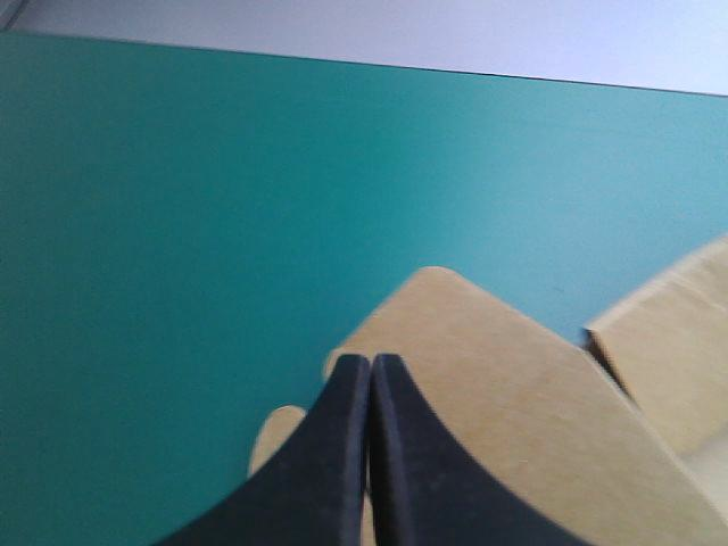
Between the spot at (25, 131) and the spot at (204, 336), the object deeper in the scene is the spot at (25, 131).
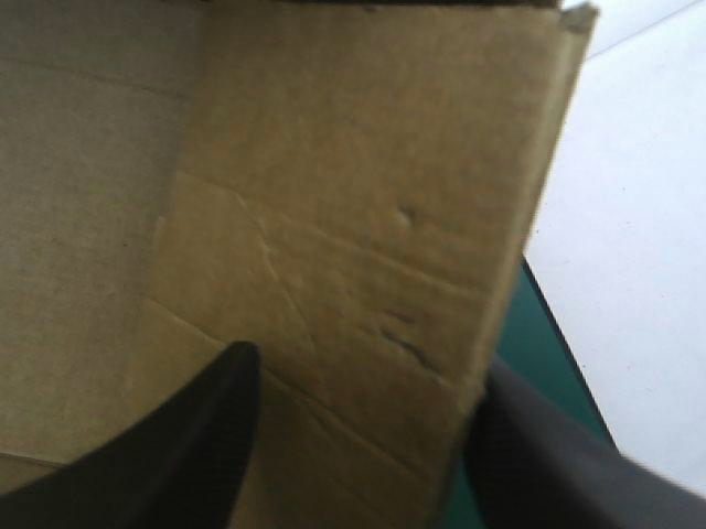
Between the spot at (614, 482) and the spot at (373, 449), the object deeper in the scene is the spot at (373, 449).
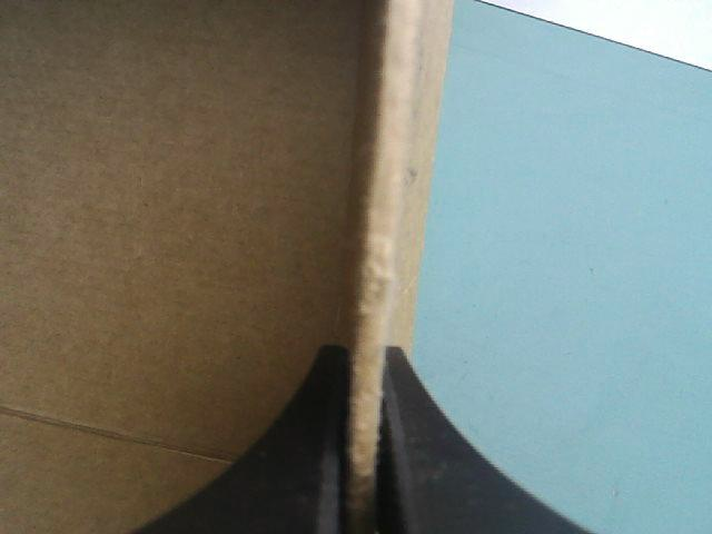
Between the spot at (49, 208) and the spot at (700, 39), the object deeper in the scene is the spot at (700, 39).
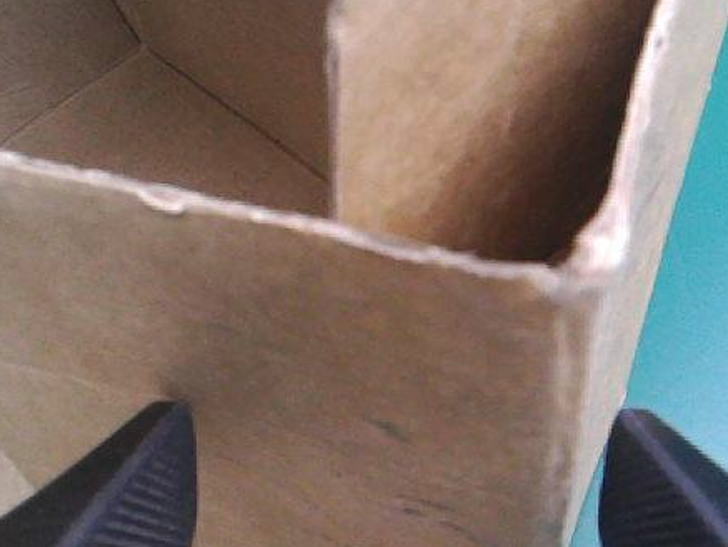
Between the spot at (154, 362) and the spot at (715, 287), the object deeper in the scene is the spot at (715, 287).
